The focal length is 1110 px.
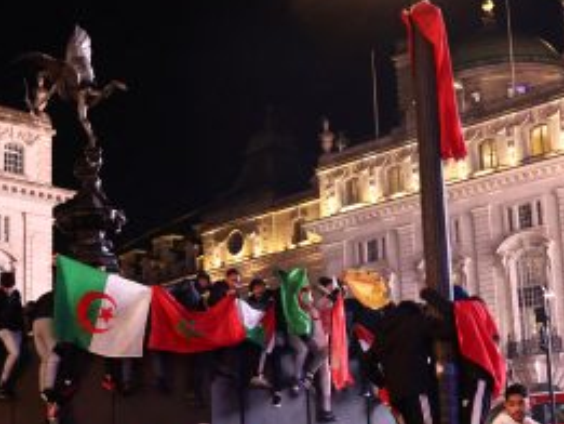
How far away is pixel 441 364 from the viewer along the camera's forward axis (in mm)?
9289

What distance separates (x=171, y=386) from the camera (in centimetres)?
1702

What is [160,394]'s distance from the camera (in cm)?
1703

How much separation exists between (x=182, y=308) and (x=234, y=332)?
34.4 inches

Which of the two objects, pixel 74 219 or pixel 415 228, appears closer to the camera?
pixel 74 219

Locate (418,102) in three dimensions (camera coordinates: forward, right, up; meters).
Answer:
(9.32, 1.09, 0.88)

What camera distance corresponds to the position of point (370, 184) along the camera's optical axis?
72090 mm

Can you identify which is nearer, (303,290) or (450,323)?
(450,323)

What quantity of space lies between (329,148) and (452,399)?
67024 mm

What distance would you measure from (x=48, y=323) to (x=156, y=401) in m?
2.07

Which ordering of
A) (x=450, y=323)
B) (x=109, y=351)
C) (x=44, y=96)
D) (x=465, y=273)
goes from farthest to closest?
(x=465, y=273) > (x=44, y=96) > (x=109, y=351) > (x=450, y=323)

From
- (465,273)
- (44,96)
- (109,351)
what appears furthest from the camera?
(465,273)

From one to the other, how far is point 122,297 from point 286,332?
268cm

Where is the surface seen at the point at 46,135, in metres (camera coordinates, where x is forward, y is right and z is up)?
(65.37, -13.98, 4.58)

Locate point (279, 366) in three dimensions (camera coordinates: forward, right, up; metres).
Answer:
(17.53, -0.04, -2.43)

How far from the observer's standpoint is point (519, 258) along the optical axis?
63888 millimetres

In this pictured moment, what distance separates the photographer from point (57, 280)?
16227mm

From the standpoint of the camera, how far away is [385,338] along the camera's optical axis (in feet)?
33.8

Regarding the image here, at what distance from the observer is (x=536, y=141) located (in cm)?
6469

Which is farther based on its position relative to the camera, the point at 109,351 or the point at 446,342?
the point at 109,351

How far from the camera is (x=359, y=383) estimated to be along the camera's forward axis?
1951cm

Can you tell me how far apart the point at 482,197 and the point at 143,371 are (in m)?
50.8

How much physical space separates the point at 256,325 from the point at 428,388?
24.4 ft
